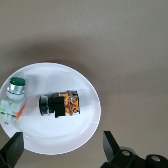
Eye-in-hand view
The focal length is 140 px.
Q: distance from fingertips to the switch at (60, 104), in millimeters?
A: Approx. 71 millimeters.
